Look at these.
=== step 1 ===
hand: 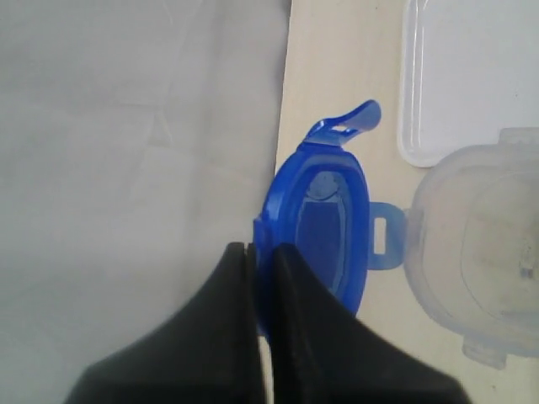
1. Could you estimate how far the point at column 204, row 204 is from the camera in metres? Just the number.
0.534
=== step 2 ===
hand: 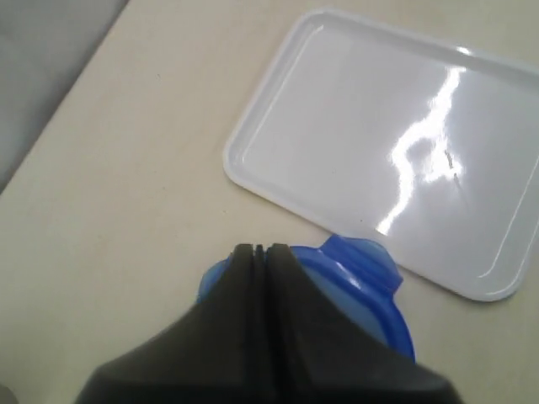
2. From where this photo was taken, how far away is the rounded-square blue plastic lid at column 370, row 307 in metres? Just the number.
0.161
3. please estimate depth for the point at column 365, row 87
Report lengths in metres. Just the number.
0.386
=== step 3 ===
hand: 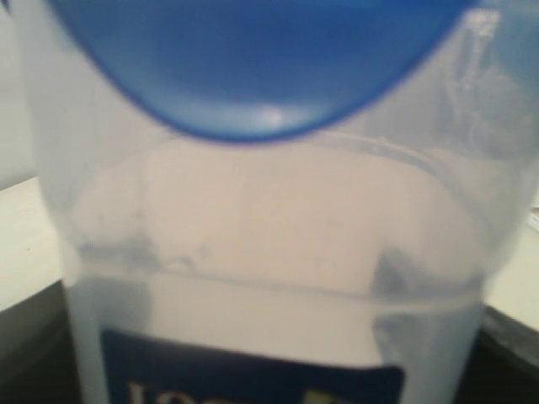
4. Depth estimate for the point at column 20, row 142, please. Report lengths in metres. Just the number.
0.501
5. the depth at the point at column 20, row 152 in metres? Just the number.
0.504
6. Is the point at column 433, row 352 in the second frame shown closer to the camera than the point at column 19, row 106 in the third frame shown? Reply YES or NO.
YES
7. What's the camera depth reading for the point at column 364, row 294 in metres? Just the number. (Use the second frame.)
0.163
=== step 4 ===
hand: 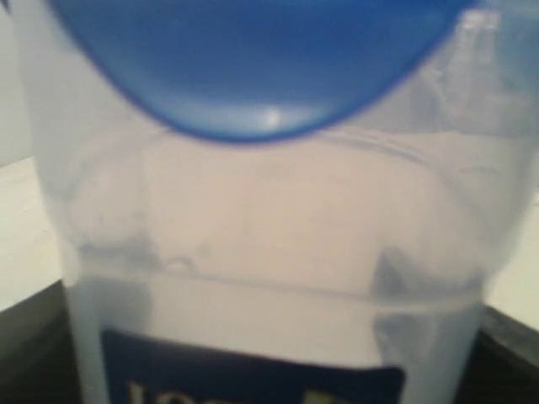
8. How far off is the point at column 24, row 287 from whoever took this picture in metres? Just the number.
0.294
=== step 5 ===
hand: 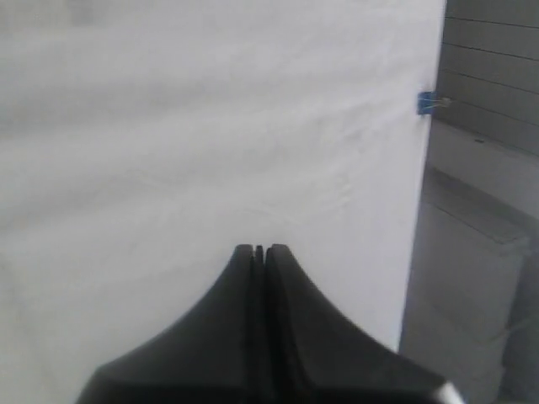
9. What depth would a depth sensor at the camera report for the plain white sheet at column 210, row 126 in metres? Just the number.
0.748
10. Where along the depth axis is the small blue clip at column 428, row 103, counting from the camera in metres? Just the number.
0.954
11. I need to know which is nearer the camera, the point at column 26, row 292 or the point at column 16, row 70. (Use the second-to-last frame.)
point at column 26, row 292
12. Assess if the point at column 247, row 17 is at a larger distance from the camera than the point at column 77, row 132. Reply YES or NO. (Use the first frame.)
YES
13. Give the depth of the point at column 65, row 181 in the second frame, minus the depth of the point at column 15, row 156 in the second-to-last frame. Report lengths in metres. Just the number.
-0.110
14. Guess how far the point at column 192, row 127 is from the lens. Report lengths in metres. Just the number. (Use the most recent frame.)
0.733
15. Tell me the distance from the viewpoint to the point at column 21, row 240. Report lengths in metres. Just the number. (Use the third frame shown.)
0.393
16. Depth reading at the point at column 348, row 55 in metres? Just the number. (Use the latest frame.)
0.817
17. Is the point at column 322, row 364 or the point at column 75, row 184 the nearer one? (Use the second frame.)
point at column 322, row 364
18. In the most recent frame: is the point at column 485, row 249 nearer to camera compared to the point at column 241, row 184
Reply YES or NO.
NO
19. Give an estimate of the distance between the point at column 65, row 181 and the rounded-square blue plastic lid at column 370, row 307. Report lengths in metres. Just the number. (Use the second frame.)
0.375
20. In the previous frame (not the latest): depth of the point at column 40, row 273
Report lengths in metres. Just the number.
0.309
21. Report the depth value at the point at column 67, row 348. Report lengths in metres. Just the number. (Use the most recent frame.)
0.790
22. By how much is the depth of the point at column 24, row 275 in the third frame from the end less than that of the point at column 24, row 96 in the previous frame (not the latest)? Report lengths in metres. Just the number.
0.204
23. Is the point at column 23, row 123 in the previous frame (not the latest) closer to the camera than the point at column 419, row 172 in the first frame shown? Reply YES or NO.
NO
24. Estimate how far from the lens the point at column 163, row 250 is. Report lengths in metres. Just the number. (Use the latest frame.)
0.800
